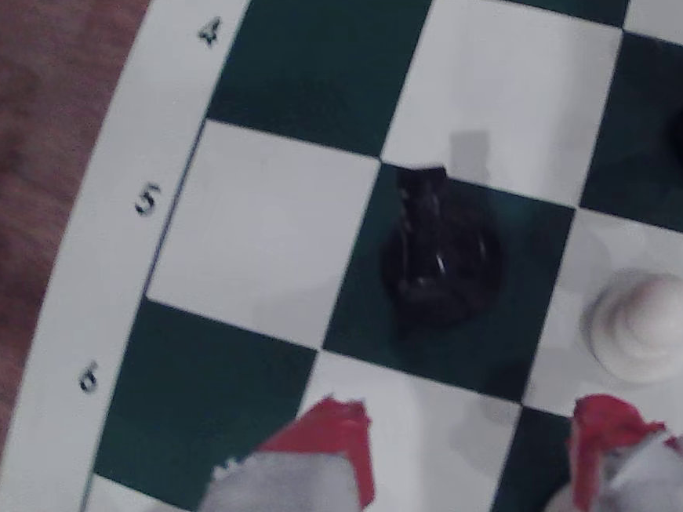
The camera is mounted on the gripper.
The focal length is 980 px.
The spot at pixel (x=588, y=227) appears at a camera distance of 0.17 metres.
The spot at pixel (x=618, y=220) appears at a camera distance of 0.17 metres.
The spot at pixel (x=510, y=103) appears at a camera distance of 0.18 metres.
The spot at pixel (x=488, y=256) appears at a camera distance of 0.16 metres.
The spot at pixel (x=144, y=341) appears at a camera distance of 0.18 metres.
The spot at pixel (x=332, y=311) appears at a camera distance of 0.17 metres.
